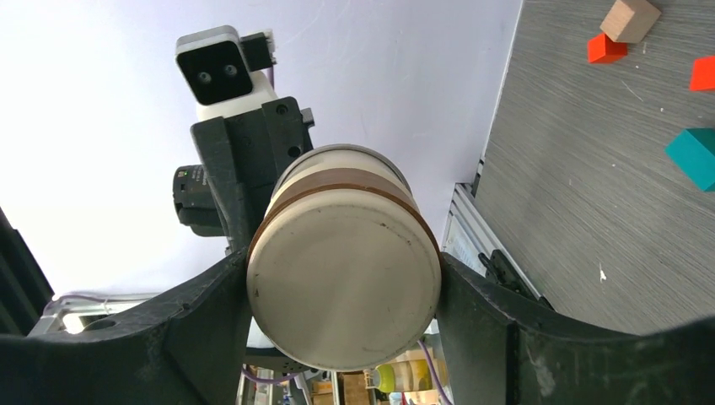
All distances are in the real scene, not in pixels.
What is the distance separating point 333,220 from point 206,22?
0.59m

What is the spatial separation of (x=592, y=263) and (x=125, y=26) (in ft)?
2.43

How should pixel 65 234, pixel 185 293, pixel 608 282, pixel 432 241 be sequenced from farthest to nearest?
pixel 65 234, pixel 608 282, pixel 432 241, pixel 185 293

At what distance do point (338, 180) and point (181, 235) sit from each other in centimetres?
78.5

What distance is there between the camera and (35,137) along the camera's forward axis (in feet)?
2.11

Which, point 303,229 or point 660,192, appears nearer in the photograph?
point 303,229

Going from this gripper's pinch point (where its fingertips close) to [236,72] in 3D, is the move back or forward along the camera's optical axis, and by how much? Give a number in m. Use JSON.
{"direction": "forward", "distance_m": 0.096}

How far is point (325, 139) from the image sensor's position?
711 mm

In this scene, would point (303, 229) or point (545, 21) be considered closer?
point (303, 229)

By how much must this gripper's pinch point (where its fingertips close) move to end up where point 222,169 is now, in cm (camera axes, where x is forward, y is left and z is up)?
(6.8, 7.5, 4.1)

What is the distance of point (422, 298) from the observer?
11.6cm

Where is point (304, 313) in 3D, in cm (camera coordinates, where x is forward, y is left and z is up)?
(11.8, 1.6, -3.4)

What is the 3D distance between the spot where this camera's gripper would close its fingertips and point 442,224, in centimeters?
75.5

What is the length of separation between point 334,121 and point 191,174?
0.40 meters

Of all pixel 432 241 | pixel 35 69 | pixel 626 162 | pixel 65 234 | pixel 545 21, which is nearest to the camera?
pixel 432 241

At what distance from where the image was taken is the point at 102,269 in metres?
0.83

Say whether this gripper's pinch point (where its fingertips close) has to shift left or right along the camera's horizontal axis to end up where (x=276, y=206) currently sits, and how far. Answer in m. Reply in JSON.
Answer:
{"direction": "left", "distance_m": 0.022}

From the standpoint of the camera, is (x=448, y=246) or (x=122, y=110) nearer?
(x=122, y=110)

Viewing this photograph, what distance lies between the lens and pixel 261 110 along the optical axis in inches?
9.48

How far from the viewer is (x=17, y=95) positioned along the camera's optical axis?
603 mm

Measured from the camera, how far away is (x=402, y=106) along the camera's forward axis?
692 millimetres

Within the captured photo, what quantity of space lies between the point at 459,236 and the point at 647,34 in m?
0.50

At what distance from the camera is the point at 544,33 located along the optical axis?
1.662 ft

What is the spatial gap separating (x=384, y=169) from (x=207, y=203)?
0.733 feet

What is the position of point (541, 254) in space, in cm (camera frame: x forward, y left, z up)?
(53.0, -27.6, -6.9)

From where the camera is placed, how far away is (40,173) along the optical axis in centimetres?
68.3

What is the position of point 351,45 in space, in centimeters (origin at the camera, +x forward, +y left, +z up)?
(61.8, 0.3, 27.4)
